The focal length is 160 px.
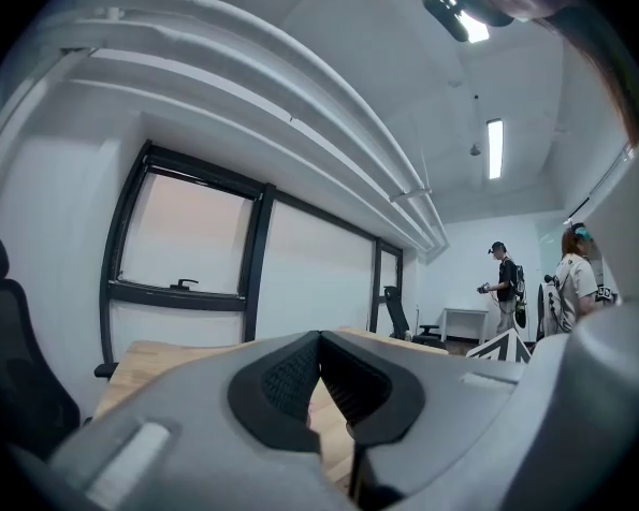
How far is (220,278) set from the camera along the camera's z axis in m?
1.008

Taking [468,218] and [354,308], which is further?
[468,218]

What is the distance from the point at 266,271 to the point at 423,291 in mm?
3401

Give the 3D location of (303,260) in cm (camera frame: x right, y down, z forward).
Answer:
(-14.6, 4.4, 146.0)

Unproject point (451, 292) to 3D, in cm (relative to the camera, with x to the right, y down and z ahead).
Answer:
(273.8, 78.0, 277.7)

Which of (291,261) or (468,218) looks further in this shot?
(468,218)

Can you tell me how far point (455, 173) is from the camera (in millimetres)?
2462

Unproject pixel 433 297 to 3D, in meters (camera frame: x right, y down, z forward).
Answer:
(2.434, 0.918, 3.000)

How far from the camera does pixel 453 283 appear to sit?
279.1cm

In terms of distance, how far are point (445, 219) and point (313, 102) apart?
150.89 inches

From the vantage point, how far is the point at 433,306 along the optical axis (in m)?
2.954

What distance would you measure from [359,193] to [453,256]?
2912mm

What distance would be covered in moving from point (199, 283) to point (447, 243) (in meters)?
3.932

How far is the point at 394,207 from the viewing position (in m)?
1.823

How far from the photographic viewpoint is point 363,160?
3.597 feet

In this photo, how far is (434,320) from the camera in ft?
9.404

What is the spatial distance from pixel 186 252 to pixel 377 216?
6.008 ft

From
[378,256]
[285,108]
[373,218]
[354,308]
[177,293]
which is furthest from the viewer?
[378,256]

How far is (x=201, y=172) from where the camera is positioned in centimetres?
85.9

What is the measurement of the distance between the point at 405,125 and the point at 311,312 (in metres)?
2.763

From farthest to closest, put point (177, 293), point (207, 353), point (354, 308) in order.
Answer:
1. point (354, 308)
2. point (177, 293)
3. point (207, 353)

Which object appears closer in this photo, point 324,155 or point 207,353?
point 207,353

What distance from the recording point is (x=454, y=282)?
9.119 feet
